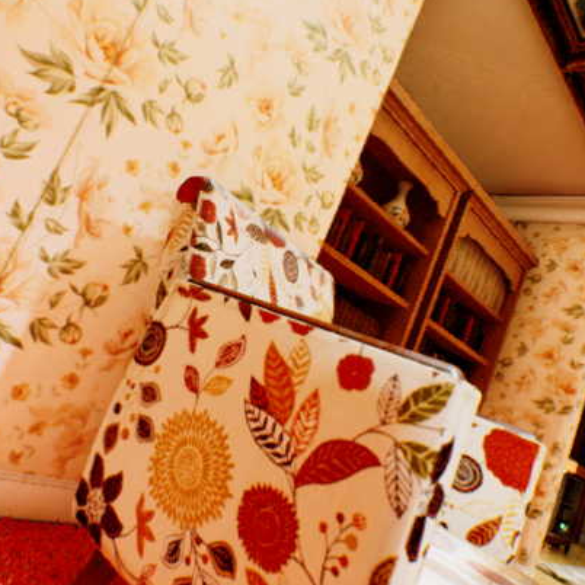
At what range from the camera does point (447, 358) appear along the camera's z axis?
4.56 m

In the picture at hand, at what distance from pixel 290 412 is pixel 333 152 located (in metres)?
1.59

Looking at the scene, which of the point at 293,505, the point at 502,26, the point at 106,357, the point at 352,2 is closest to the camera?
the point at 293,505

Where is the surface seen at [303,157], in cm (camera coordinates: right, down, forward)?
(4, -59, 202)

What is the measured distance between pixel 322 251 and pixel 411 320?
98 centimetres

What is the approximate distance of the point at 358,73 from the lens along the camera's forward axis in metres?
2.16

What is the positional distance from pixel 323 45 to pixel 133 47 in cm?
90

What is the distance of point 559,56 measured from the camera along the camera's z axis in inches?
115

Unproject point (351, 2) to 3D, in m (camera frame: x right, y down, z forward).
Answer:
(0.26, -1.31, 2.05)

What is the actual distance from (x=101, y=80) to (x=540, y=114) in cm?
331

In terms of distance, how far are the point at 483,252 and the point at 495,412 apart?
55.3 inches

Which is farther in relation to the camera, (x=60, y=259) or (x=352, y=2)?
(x=352, y=2)

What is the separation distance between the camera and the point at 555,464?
3971mm

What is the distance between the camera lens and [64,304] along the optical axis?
1.43m

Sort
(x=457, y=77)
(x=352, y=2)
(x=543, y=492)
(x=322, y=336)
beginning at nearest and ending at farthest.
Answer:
(x=322, y=336), (x=352, y=2), (x=457, y=77), (x=543, y=492)

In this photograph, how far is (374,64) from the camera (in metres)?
2.23

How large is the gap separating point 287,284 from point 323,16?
1.23 m

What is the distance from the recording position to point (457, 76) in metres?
3.46

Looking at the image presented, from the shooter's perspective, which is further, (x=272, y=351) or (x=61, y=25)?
(x=61, y=25)

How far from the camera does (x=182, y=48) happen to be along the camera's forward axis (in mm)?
1547

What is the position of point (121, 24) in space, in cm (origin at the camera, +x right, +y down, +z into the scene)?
(-55, -87, 139)

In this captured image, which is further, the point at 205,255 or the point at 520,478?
the point at 520,478

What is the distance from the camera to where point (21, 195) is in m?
1.29
